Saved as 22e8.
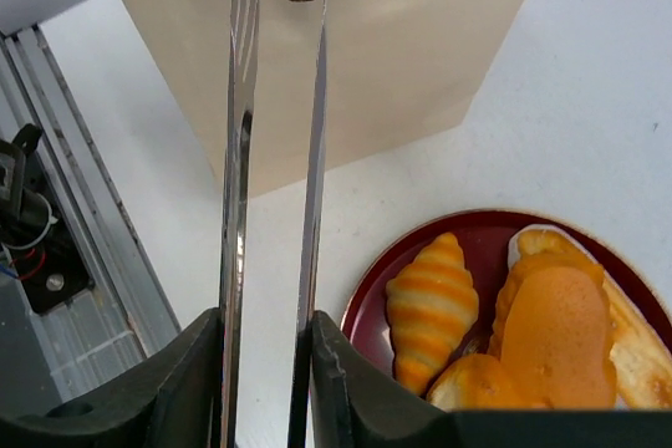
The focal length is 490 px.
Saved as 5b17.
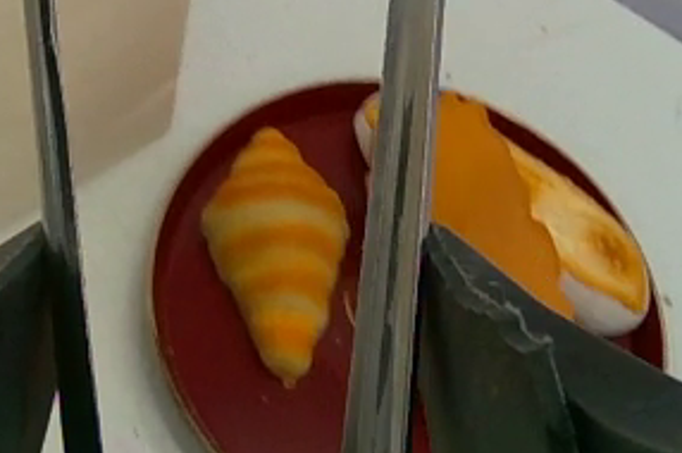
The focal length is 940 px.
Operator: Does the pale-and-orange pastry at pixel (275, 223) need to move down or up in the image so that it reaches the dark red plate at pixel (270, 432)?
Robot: down
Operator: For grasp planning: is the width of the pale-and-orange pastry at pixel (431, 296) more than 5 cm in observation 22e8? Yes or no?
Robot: yes
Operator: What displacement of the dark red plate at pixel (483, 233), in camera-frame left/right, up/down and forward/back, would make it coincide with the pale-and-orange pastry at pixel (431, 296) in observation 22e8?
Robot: left 7 cm, down 6 cm and back 5 cm
